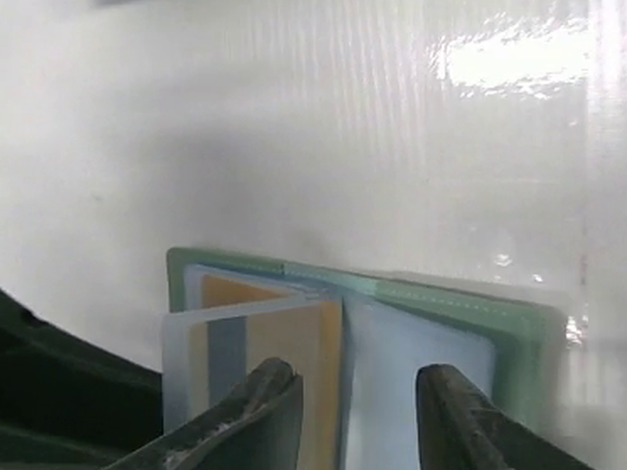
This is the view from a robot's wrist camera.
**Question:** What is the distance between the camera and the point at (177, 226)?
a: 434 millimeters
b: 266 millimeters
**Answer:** b

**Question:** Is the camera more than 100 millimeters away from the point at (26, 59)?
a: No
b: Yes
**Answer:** b

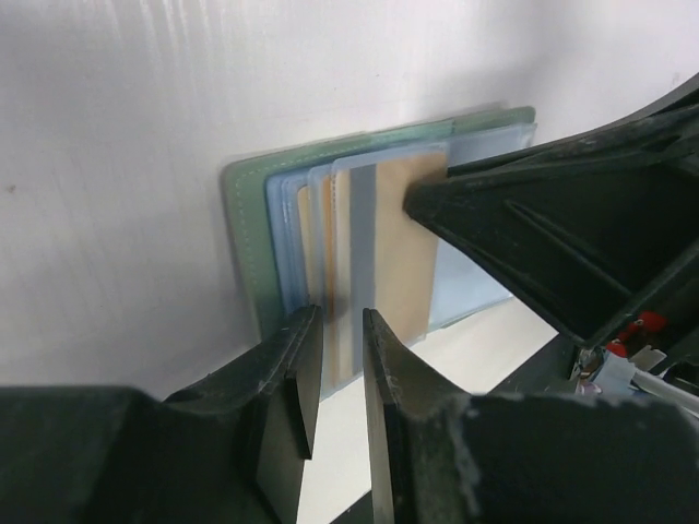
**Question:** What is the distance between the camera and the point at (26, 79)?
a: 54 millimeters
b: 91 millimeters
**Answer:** b

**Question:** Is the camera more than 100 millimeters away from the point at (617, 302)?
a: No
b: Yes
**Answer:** b

